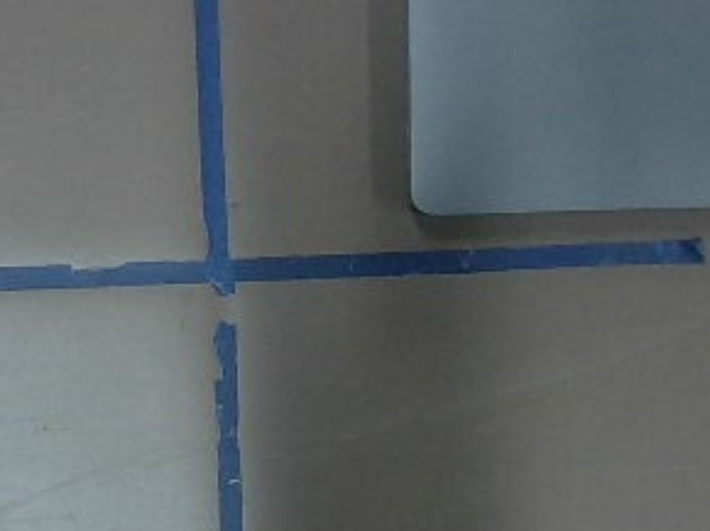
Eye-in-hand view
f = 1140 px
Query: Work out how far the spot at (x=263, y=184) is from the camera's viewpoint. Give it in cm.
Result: Roughly 48.4 cm.
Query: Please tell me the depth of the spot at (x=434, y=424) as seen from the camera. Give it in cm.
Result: Roughly 49.5 cm.
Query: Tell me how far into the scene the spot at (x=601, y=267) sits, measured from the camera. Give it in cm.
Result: Roughly 50.2 cm.
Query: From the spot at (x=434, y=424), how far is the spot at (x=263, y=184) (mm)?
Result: Roughly 127 mm.
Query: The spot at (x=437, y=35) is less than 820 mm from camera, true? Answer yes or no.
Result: Yes.
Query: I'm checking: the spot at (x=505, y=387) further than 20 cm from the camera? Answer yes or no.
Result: Yes.
